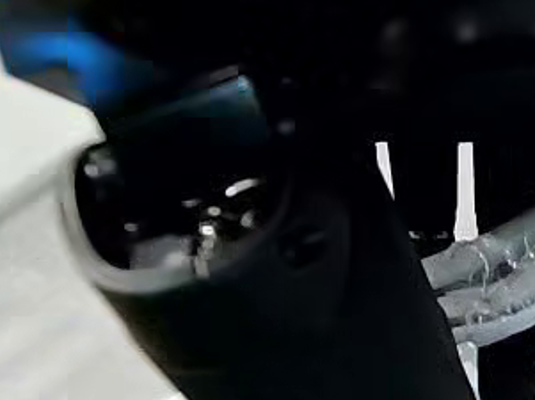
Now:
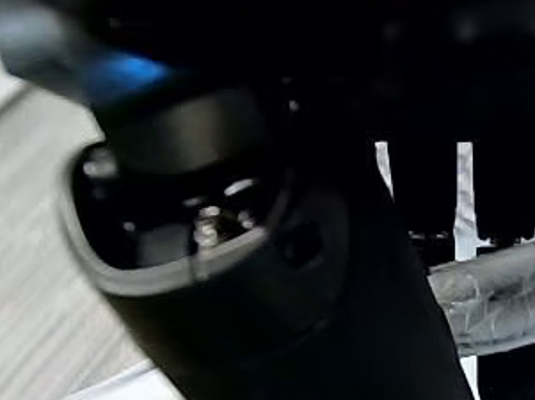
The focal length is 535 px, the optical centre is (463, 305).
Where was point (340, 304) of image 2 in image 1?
on the gripper
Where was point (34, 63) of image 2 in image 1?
on the gripper
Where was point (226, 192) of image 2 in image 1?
on the gripper
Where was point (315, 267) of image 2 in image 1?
on the gripper
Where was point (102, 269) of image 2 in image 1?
on the gripper
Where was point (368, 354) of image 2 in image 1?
on the gripper
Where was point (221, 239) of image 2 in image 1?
on the gripper
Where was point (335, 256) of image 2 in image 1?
on the gripper
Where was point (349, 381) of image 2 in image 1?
on the gripper
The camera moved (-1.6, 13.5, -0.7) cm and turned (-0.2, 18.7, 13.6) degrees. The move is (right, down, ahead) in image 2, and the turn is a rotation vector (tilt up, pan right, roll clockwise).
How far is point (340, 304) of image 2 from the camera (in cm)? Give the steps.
In image 1: it moves with the camera, so can't triangulate
Depth by eye: about 5.8 cm
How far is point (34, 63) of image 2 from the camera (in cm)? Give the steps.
In image 1: it moves with the camera, so can't triangulate
Depth by eye: about 5.0 cm
